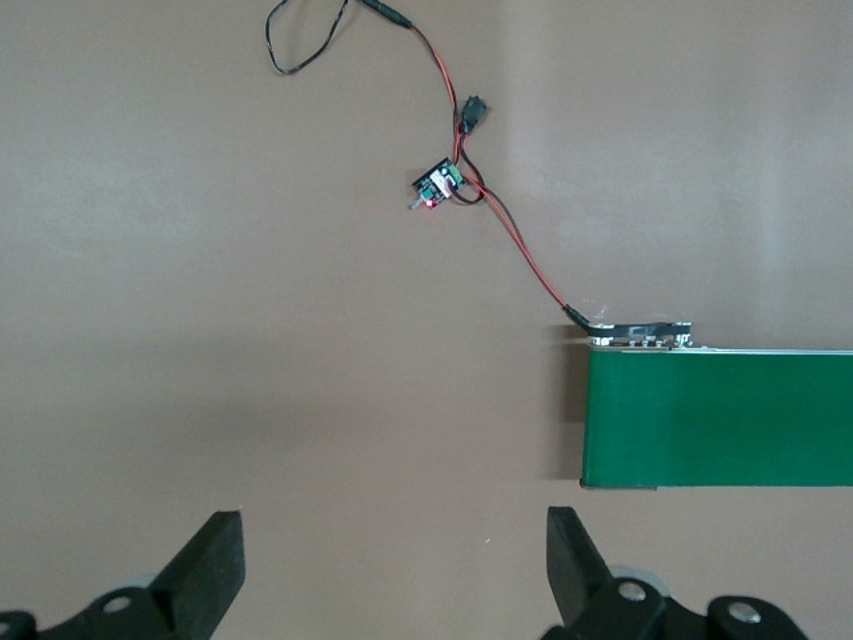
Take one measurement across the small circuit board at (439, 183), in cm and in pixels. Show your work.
True span ≈ 6.4 cm
Edge pixels: (410, 205), (457, 170)
Span in pixels = √((457 − 410)² + (205 − 170)²) = 59 px
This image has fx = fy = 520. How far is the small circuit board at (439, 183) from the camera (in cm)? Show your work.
Distance = focal length × true span ÷ span in pixels = 520 × 6.4 ÷ 59 = 56.4 cm
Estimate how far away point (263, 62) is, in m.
0.557
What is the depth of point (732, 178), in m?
0.583
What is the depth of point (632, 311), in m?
0.601
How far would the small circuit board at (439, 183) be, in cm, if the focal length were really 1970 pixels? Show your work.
Distance = focal length × true span ÷ span in pixels = 1970 × 6.4 ÷ 59 = 213.7 cm
